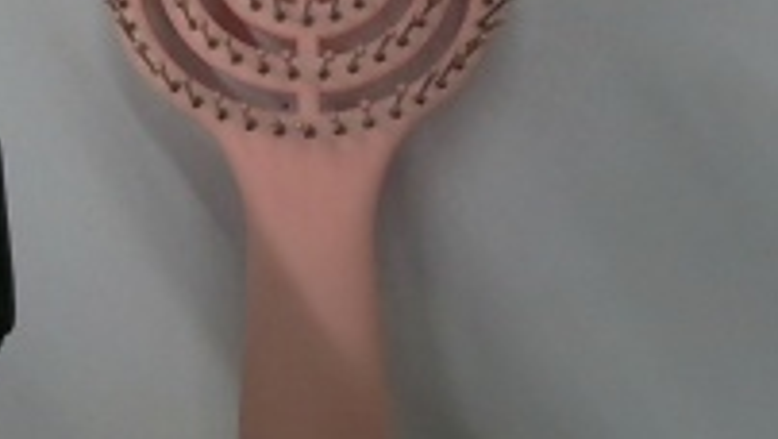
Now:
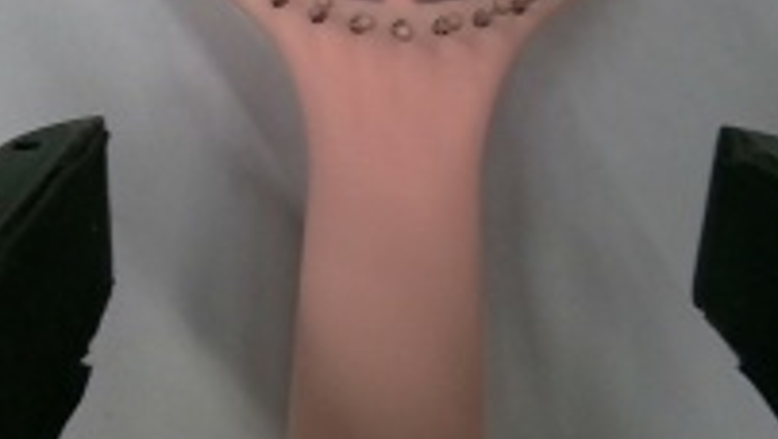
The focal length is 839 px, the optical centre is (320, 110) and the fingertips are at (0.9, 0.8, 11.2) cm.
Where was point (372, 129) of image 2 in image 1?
[298, 215]
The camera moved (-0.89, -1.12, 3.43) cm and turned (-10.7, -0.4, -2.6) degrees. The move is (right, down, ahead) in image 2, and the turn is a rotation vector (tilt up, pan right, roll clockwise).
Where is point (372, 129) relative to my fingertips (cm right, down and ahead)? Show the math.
Same point in image 1: (298, 215)
Lens distortion: small
Without the rotation = (298, 215) rotated by (10.7, 0.4, 2.6) degrees = (303, 57)
Shift in y = 57 − 129 = -72 px
Pixels from centre = 57 − 110 = -53 px
Depth = (focal length × move down − pixels from centre × move ahead) ÷ shift = (839 × (-1.12) − (-53) × 3.43) ÷ (-72) = (-939.68 − (-181.79)) ÷ (-72) = -757.89 ÷ (-72) = 10.5 cm
Right of the camera = (x − centre x) × depth ÷ focal length = (372 − 320) × 10.5 ÷ 839 = 0.7 cm
Down from the camera = (y − centre y) × depth ÷ focal length = (129 − 110) × 10.5 ÷ 839 = 0.2 cm
From the fingertips = (right, down, depth) − fingertips = (0.7, 0.2, 10.5) − (0.9, 0.8, 11.2) = (-0.2, -0.6, -0.7) cm
If I closed now, would that point be between the fingertips? yes
